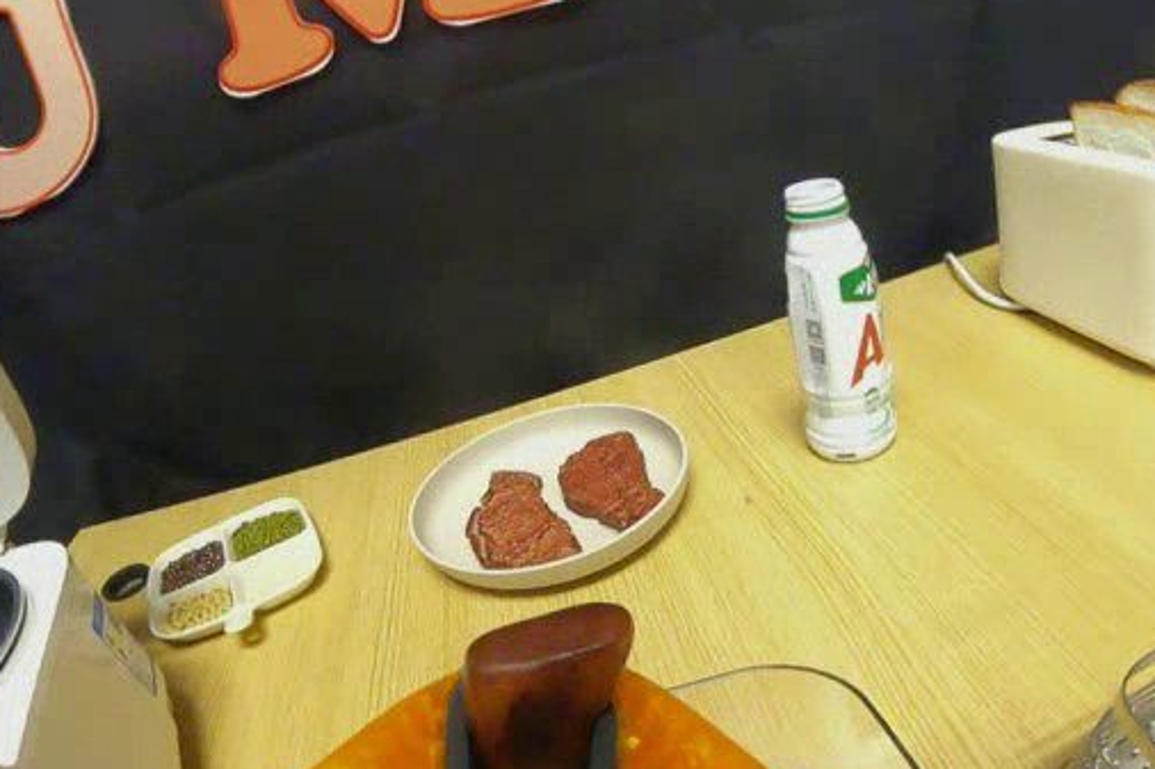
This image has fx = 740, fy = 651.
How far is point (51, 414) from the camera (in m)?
0.783
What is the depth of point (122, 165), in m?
0.669
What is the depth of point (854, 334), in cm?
41.3
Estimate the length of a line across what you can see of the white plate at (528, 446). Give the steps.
True size ≈ 20.3 cm
Edges: (415, 539), (688, 457)
Apparent size = √((688 - 415)² + (539 - 457)²) = 285 px
